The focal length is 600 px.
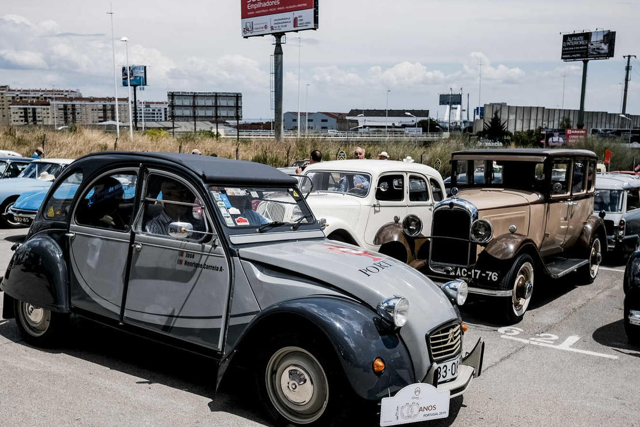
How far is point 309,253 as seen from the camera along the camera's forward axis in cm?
461

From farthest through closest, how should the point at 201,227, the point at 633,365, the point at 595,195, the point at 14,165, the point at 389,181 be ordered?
the point at 14,165 → the point at 595,195 → the point at 389,181 → the point at 633,365 → the point at 201,227

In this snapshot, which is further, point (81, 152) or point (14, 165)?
point (81, 152)

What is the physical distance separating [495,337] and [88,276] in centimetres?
426

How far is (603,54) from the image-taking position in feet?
190

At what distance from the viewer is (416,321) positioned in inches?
160

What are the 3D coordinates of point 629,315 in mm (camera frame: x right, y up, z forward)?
(3156, -1043, 5953)

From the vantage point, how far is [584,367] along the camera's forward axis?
5.67m

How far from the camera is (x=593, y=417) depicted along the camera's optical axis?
4471 mm

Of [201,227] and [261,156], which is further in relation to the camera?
[261,156]

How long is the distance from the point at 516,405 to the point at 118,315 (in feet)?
10.8

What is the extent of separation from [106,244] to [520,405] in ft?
12.0

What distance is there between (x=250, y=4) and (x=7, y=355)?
3707 centimetres

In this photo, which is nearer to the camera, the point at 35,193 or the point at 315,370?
the point at 315,370

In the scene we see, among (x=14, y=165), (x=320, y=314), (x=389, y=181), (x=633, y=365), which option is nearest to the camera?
(x=320, y=314)

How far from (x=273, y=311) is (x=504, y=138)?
64.2m

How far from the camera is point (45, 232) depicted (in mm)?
5695

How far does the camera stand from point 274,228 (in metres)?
4.94

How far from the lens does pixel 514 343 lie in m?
6.44

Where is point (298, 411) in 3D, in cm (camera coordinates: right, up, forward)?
(-14, -133, 405)

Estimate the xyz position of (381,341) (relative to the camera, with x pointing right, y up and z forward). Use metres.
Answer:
(0.40, -0.82, 3.85)

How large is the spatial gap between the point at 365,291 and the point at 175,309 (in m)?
1.55

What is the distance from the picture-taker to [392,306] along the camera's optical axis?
3.87m
